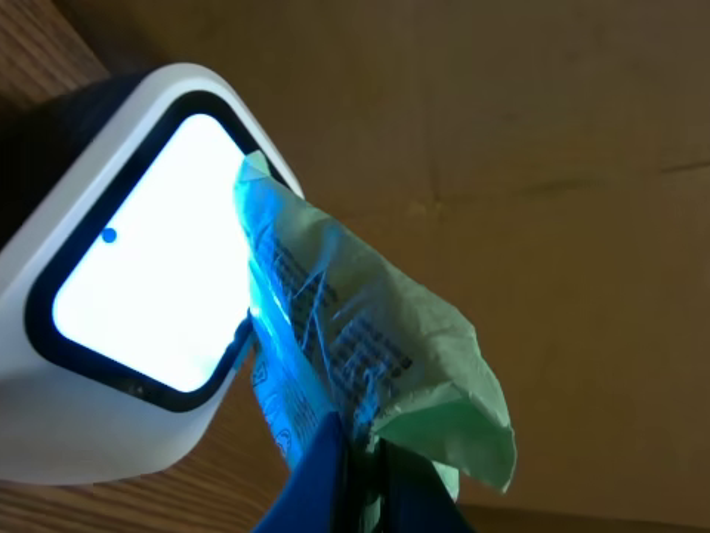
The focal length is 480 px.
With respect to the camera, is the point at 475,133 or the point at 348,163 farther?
the point at 348,163

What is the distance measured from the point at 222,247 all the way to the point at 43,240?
0.051 metres

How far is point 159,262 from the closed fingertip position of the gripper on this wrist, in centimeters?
7.7

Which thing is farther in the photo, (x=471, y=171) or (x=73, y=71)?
(x=471, y=171)

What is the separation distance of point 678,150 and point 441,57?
0.116 meters

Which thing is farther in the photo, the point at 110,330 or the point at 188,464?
the point at 188,464

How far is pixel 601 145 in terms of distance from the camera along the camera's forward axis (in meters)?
0.214

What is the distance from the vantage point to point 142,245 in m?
0.128

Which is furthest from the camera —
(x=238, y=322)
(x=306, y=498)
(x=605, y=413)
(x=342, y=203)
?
(x=605, y=413)

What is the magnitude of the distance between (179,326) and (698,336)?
1.070 feet

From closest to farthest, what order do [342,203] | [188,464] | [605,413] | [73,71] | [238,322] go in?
[238,322], [73,71], [188,464], [342,203], [605,413]

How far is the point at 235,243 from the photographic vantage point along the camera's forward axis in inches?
6.10

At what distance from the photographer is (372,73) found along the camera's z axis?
20.8 cm

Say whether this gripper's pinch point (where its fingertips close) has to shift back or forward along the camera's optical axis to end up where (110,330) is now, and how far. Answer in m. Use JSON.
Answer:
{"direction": "forward", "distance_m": 0.029}

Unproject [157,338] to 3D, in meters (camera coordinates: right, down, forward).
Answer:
(-0.055, 0.020, 0.136)

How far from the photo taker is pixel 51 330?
112 mm

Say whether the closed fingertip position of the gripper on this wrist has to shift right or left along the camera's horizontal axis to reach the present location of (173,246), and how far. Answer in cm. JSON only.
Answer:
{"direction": "left", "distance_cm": 5.4}

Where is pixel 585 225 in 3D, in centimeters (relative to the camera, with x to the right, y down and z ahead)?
(12.4, -2.2, 25.3)

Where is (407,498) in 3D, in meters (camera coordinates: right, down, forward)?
(0.007, 0.030, 0.063)

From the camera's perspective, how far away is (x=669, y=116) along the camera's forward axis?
197 millimetres

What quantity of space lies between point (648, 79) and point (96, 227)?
0.672 feet

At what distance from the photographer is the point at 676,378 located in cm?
34.9

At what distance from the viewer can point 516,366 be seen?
0.376 m

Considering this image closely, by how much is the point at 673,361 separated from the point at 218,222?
13.36 inches

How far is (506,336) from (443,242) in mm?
111

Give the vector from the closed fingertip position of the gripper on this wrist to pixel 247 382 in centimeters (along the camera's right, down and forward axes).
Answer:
(-6.5, 3.3, 18.5)

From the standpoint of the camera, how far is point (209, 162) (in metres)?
0.142
